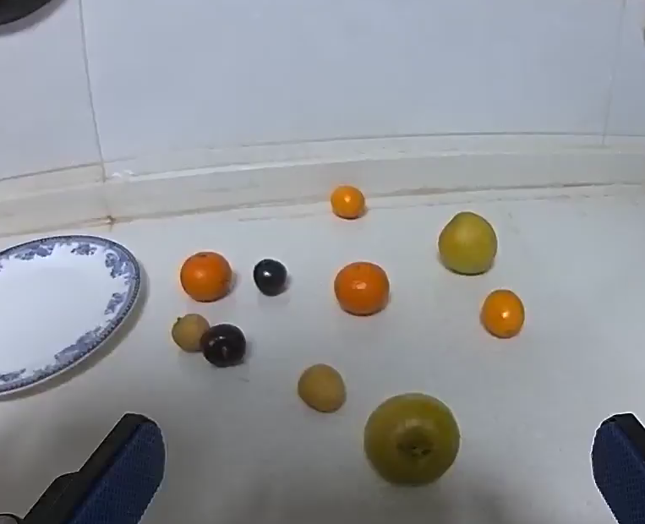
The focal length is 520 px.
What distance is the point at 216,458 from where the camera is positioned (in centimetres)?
27.6

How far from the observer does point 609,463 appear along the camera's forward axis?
8.8cm

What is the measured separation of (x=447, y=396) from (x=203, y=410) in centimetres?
15.1

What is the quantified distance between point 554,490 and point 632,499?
0.636 ft

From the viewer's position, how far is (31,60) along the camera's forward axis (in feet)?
1.45

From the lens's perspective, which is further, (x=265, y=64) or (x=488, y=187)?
(x=488, y=187)

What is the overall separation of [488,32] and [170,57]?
322 millimetres

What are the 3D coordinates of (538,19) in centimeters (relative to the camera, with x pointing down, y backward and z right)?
(-26.1, -48.0, 22.6)

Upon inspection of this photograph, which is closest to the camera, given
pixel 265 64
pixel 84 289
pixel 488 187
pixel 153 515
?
pixel 153 515

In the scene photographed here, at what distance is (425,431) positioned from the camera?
24.0cm

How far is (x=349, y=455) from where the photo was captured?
0.28 m

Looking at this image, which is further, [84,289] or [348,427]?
[84,289]

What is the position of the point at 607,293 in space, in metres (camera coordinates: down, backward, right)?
(0.027, -0.392, 0.239)

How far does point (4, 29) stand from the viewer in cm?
41.9

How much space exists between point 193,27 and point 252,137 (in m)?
0.13

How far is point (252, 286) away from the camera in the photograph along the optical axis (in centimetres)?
42.2

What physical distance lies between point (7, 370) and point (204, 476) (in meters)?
0.18

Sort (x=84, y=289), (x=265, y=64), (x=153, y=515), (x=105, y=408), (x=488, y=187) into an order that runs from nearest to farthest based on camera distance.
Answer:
1. (x=153, y=515)
2. (x=105, y=408)
3. (x=84, y=289)
4. (x=265, y=64)
5. (x=488, y=187)

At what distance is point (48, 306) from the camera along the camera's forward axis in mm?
399

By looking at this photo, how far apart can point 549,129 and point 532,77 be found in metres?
0.07

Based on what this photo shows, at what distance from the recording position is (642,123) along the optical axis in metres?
0.56

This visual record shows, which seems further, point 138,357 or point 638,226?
point 638,226

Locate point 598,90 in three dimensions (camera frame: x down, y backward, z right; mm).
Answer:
(-204, -530, 321)
